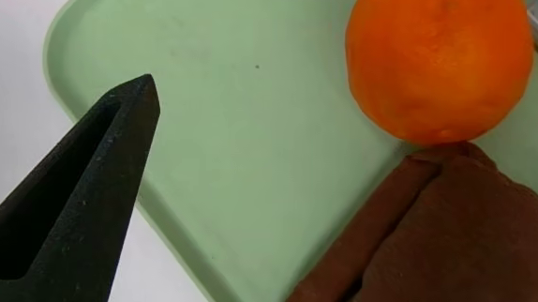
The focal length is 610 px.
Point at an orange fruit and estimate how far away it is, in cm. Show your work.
Pixel: (438, 35)
Edges: (347, 62), (531, 34)
Apparent size = sqrt((531 - 347)^2 + (62 - 34)^2) = 186 px
Actual size ≈ 6.9 cm
Distance = focal length * actual size / apparent size = 610 * 6.9 / 186 = 22.6 cm
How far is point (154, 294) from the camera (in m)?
0.30
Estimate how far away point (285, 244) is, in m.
0.29
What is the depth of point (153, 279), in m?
0.30
